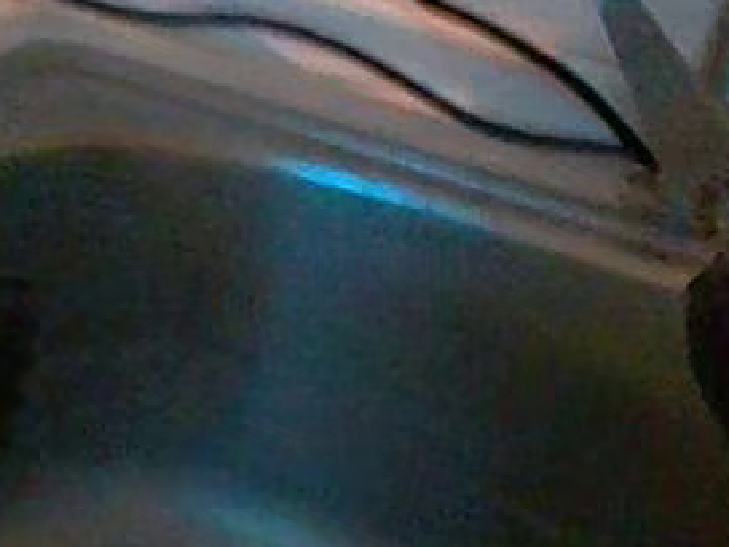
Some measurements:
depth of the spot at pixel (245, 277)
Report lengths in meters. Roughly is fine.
0.40m from the camera.
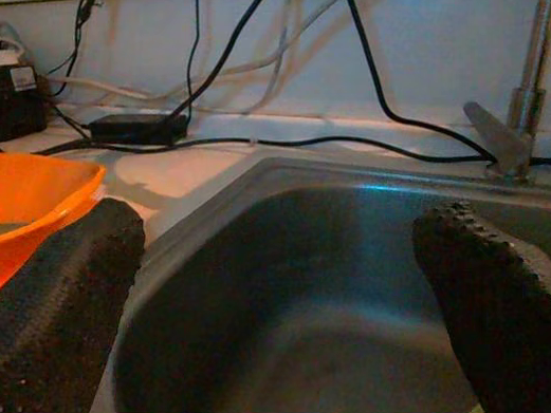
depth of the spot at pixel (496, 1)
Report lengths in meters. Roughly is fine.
0.41m from the camera.
